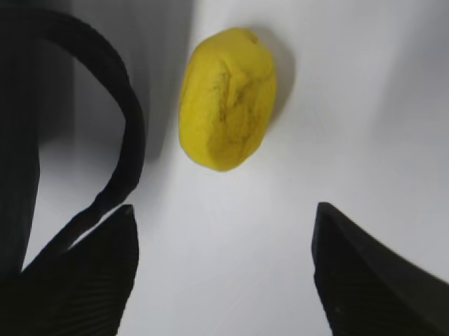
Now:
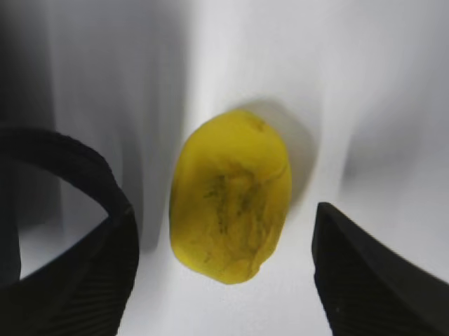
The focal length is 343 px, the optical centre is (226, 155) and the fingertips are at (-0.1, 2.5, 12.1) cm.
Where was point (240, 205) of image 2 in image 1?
[236, 98]
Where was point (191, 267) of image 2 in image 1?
[193, 157]
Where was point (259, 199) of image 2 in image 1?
[251, 95]
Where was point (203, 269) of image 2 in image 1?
[203, 154]
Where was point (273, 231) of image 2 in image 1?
[260, 125]
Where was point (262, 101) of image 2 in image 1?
[256, 25]
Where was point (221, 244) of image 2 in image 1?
[220, 130]
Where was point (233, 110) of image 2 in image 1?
[232, 27]
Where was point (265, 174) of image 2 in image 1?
[257, 75]
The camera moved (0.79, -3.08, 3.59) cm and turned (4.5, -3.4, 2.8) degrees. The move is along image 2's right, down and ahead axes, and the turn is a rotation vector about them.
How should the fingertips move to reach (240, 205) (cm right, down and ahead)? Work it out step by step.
Match in image 1: (236, 98)
Lens distortion: small
Corrected for the turn = (236, 98) rotated by (-4.5, 3.4, -2.8) degrees = (254, 124)
Shift in y = 124 - 205 = -81 px
Pixels from centre = 124 - 155 = -31 px
Depth = (focal length * move down - pixels from centre * move ahead) / shift = (343 * (-3.08) - (-31) * 3.59) / (-81) = (-1056.44 - (-111.29)) / (-81) = -945.15 / (-81) = 11.7 cm
Right of the camera = (x - centre x) * depth / focal length = (240 - 226) * 11.7 / 343 = 0.5 cm
Down from the camera = (y - centre y) * depth / focal length = (205 - 155) * 11.7 / 343 = 1.7 cm
From the fingertips = (right, down, depth) - fingertips = (0.5, 1.7, 11.7) - (-0.1, 2.5, 12.1) = (0.6, -0.8, -0.4) cm
If I closed now, would that point be between the fingertips? yes
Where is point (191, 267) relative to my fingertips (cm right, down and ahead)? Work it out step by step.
Match in image 1: (193, 157)
Lens distortion: small
Corrected for the turn = (193, 157) rotated by (-4.5, 3.4, -2.8) degrees = (214, 185)
Shift in y = 185 - 267 = -82 px
Pixels from centre = 185 - 155 = 30 px
Depth = (focal length * move down - pixels from centre * move ahead) / shift = (343 * (-3.08) - 30 * 3.59) / (-82) = (-1056.44 - 107.7) / (-82) = -1164.14 / (-82) = 14.2 cm
Right of the camera = (x - centre x) * depth / focal length = (191 - 226) * 14.2 / 343 = -1.4 cm
Down from the camera = (y - centre y) * depth / focal length = (267 - 155) * 14.2 / 343 = 4.6 cm
From the fingertips = (right, down, depth) - fingertips = (-1.4, 4.6, 14.2) - (-0.1, 2.5, 12.1) = (-1.3, 2.1, 2.1) cm
If I closed now, would that point be between the fingertips? no
